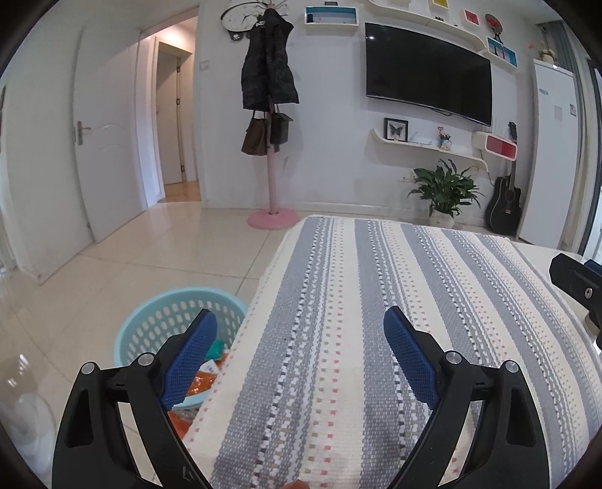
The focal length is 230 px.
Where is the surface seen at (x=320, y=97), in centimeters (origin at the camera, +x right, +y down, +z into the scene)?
(13.7, -108.9, 140.3)

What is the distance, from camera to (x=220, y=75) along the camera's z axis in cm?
134.9

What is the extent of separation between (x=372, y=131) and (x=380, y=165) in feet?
0.869

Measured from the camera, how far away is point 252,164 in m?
1.702

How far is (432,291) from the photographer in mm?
343

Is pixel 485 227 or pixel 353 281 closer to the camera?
pixel 353 281

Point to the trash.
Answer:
[201,387]

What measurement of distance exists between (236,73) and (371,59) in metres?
0.999

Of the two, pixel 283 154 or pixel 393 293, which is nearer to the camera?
pixel 393 293

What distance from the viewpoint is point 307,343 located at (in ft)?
0.865

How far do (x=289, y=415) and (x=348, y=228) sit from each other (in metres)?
0.443

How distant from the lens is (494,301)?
301 millimetres

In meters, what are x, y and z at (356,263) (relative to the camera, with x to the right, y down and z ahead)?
(0.102, 0.026, 0.422)

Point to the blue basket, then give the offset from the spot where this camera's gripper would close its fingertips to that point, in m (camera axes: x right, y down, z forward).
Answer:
(150, 320), offset (-0.317, 0.115, 0.267)

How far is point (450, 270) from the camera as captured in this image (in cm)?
39.2

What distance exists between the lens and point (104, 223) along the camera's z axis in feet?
4.717

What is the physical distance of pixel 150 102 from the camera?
1765 millimetres

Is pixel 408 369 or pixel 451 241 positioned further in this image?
pixel 451 241

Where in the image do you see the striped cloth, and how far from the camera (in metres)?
[376,320], 0.297 metres

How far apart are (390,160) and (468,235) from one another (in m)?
1.222
